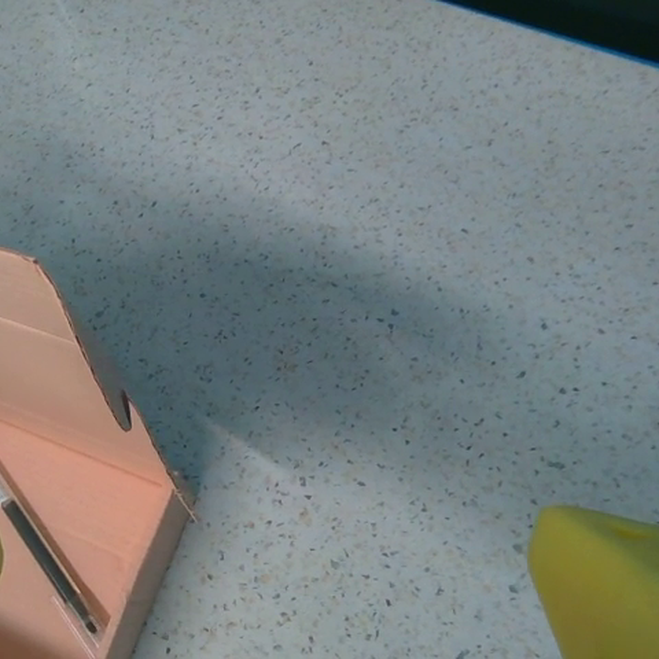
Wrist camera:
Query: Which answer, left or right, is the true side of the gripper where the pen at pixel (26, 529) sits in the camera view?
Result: left
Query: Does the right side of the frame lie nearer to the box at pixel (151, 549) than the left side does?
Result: no
